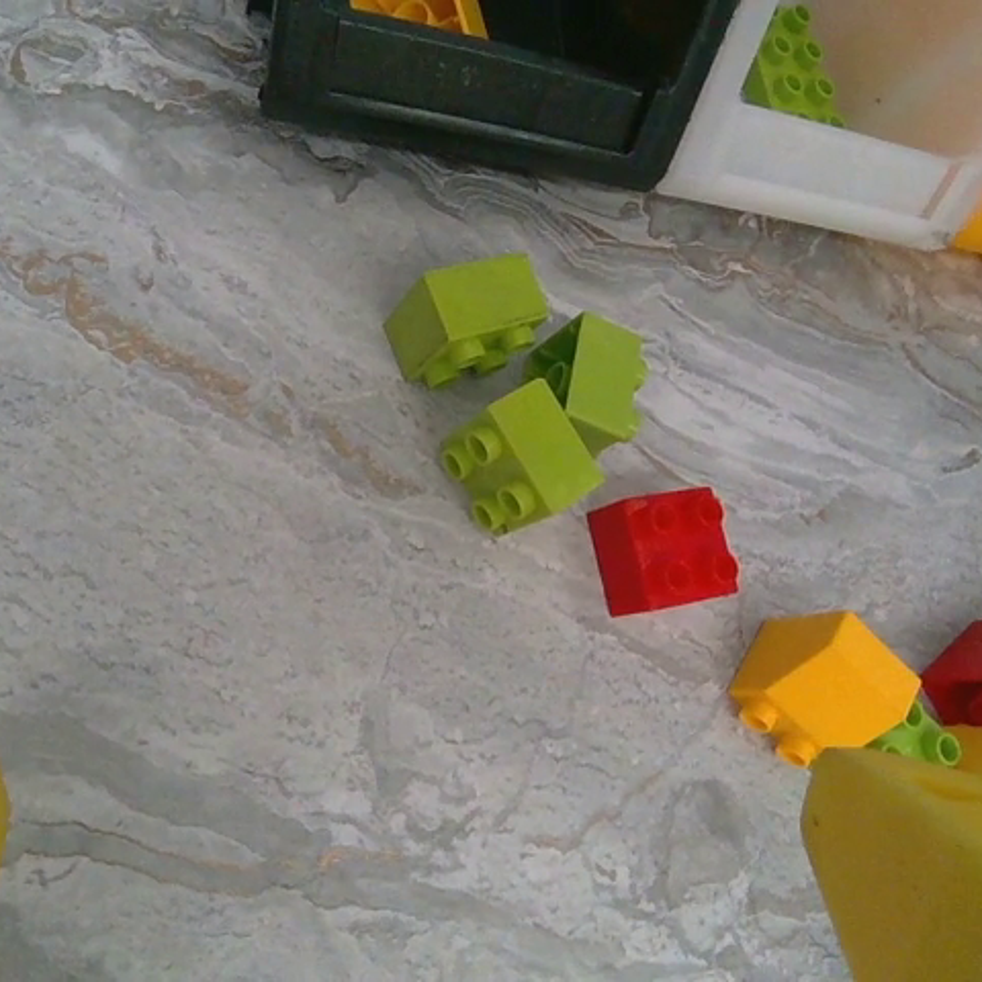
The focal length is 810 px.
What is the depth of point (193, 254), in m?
0.215
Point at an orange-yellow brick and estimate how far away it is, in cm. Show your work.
Position in the image: (817, 684)
Opposite edges: (771, 734), (872, 633)
Size in the image = √((872 - 771)² + (734 - 633)²) = 143 px
Physical size ≈ 4.2 cm
Depth = focal length · physical size / size in the image = 810 · 4.2 / 143 = 23.8 cm
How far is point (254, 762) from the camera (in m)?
0.191
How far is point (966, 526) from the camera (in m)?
0.292
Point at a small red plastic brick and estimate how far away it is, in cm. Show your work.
Position in the image: (661, 543)
Opposite edges: (597, 564), (725, 536)
Size in the image = √((725 - 597)² + (564 - 536)²) = 131 px
Physical size ≈ 3.6 cm
Depth = focal length · physical size / size in the image = 810 · 3.6 / 131 = 22.3 cm
